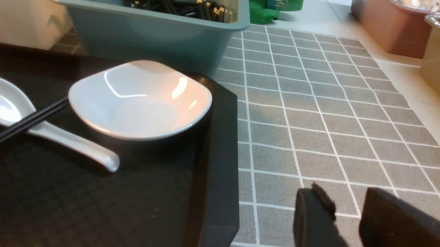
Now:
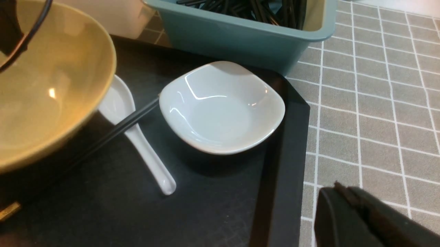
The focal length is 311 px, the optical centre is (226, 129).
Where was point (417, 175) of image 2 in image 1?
[349, 154]
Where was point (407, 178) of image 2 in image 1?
[340, 157]
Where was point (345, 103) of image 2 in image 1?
[271, 100]
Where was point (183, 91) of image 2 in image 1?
[101, 89]
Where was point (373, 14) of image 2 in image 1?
[285, 34]
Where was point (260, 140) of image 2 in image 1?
[187, 126]
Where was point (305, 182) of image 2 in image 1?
[241, 169]
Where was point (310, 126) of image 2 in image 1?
[241, 119]
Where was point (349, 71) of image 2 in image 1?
[271, 75]
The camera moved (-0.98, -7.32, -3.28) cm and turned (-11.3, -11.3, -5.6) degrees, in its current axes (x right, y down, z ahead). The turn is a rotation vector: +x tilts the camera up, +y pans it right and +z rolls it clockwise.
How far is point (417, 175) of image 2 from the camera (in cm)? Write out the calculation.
Match in image 1: (349, 154)
Lens distortion: small
With the camera's turn undone = (349, 154) rotated by (11.3, 11.3, 5.6) degrees = (427, 108)
Parallax in y = 108 − 175 = -67 px
Pixels from centre = 108 − 129 = -21 px
Depth = (focal length × move down − pixels from centre × move ahead) / parallax = (311 × (-7.32) − (-21) × (-3.28)) / (-67) = (-2276.52 − 68.88) / (-67) = -2345.4 / (-67) = 35.0 cm
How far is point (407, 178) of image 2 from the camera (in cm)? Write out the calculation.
Match in image 1: (340, 157)
Lens distortion: small
With the camera's turn undone = (340, 157) rotated by (11.3, 11.3, 5.6) degrees = (415, 110)
Parallax in y = 110 − 178 = -68 px
Pixels from centre = 110 − 129 = -19 px
Depth = (focal length × move down − pixels from centre × move ahead) / parallax = (311 × (-7.32) − (-19) × (-3.28)) / (-68) = (-2276.52 − 62.32) / (-68) = -2338.84 / (-68) = 34.4 cm
